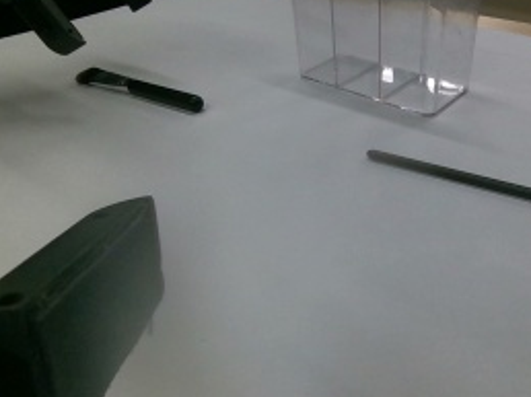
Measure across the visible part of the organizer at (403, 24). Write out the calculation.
Real span ≈ 13.2 cm
Edges: (296, 20), (477, 28)
Span in the image = √((477 − 296)² + (28 − 20)²) = 181 px
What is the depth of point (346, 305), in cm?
18.4
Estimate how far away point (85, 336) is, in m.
0.061
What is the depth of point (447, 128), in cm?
29.2
